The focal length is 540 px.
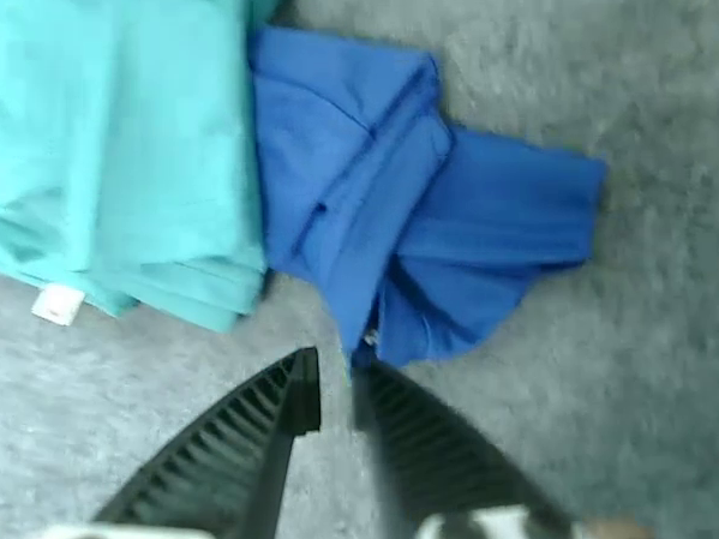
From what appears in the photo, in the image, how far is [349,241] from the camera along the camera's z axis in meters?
0.200

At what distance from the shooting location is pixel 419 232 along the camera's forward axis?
0.205 metres

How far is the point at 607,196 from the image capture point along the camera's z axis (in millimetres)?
208

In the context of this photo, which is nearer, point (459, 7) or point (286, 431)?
point (286, 431)

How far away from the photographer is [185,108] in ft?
0.640

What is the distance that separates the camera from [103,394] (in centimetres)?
25.2

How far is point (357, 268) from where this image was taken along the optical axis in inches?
7.89

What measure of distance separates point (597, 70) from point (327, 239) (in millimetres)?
121

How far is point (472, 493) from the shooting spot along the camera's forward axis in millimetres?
84

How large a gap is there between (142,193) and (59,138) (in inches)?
1.48

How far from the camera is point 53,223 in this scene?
0.219 meters

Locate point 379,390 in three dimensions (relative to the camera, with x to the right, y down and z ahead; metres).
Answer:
(0.004, 0.026, 0.117)

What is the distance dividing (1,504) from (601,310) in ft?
0.965

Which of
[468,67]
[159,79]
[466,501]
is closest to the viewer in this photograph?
[466,501]

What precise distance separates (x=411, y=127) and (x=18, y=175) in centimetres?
14.8

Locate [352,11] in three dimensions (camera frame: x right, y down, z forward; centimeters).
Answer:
(-0.3, -10.7, 22.6)

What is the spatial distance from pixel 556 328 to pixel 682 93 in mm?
98

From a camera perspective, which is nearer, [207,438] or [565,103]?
[207,438]

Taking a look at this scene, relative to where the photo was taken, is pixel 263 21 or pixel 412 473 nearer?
pixel 412 473

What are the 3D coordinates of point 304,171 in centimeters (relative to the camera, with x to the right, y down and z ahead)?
(-2.1, -3.7, 20.2)

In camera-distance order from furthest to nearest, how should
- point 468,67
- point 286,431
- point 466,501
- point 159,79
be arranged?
point 468,67
point 159,79
point 286,431
point 466,501

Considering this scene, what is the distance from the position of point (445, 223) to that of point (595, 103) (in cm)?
7.3

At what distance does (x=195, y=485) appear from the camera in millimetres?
86
